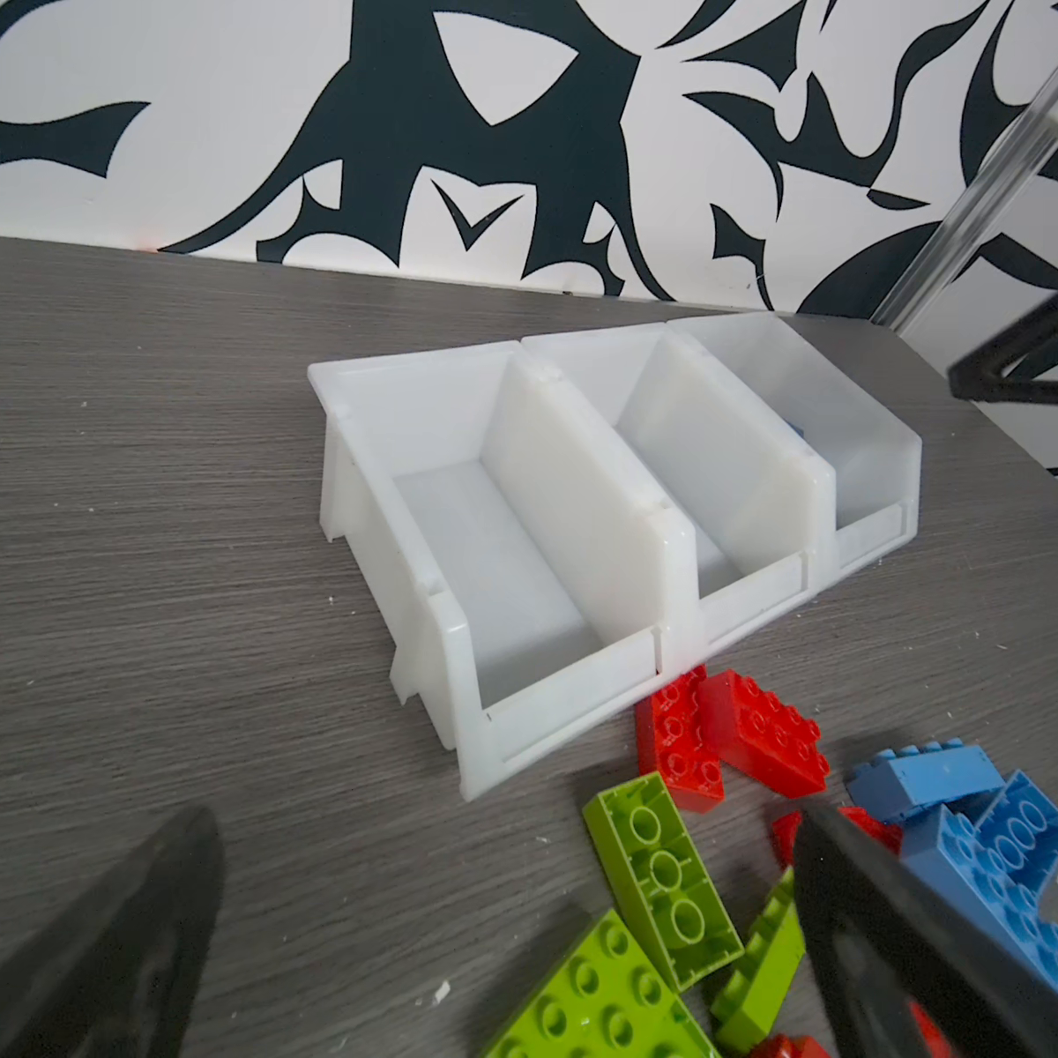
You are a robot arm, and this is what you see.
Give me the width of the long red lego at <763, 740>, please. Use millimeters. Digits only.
38
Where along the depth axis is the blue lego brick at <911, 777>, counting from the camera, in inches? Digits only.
11.0
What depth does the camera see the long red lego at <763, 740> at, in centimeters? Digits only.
27.4
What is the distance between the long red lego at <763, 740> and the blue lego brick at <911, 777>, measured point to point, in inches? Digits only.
2.9
